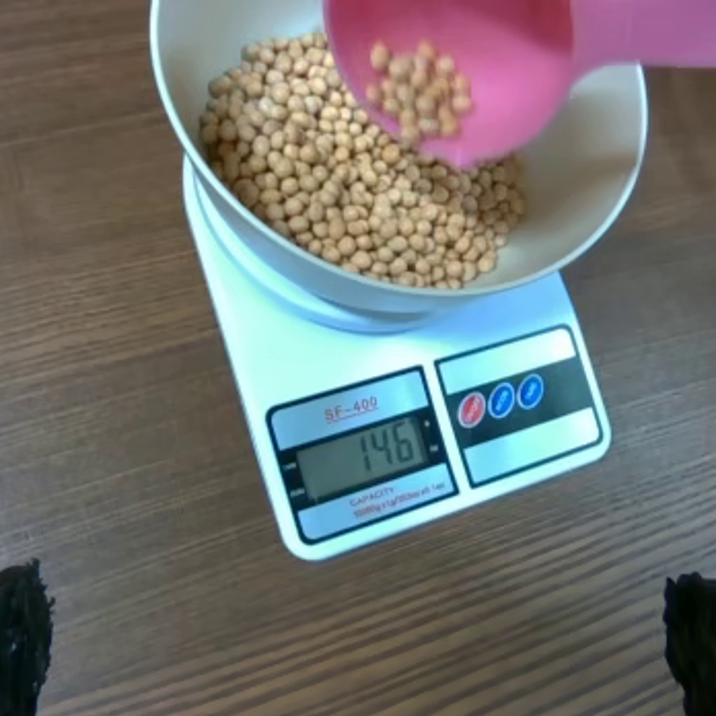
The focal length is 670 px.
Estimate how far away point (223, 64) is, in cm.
25.3
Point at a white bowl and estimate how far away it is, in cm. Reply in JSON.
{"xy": [581, 161], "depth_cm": 25.4}
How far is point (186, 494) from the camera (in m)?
0.265
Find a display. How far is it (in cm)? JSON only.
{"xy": [346, 461], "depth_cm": 26.6}
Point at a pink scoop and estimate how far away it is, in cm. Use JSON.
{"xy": [525, 44], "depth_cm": 18.5}
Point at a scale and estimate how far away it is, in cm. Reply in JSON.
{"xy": [420, 412], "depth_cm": 27.5}
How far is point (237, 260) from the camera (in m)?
0.253
